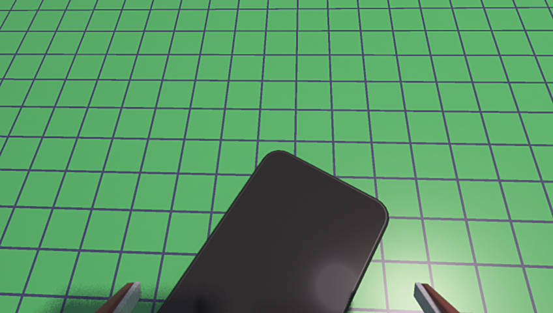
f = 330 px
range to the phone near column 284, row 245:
149 mm
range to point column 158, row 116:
192 mm
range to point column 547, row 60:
199 mm
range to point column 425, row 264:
151 mm
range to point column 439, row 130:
181 mm
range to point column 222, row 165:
177 mm
